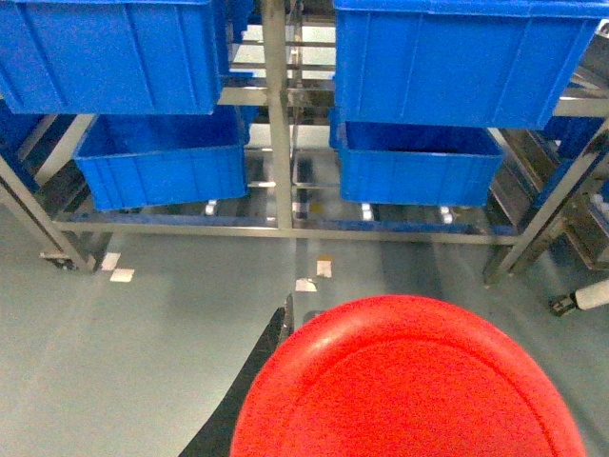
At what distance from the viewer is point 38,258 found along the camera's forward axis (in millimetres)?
1284

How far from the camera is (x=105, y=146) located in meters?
1.139

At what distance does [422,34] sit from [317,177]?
1047 mm

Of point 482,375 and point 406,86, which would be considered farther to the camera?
point 406,86

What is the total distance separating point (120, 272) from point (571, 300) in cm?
140.5

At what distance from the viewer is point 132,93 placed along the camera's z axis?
0.571m

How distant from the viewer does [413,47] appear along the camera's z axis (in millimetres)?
512

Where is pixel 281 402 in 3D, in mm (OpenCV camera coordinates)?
(-6, 32, 74)

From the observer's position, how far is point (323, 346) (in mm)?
85

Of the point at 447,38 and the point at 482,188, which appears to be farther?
the point at 482,188

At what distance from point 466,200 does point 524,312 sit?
0.415m

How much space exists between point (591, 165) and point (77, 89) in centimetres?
106.4

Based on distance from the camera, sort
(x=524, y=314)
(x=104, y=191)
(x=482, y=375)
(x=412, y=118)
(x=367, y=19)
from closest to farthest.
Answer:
1. (x=482, y=375)
2. (x=367, y=19)
3. (x=412, y=118)
4. (x=104, y=191)
5. (x=524, y=314)

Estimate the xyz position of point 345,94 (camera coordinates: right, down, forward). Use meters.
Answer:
(0.048, -0.209, 0.561)

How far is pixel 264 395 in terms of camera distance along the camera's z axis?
0.068 m

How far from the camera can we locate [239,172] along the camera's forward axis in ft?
3.460

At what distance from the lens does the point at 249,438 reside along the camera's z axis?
0.060m
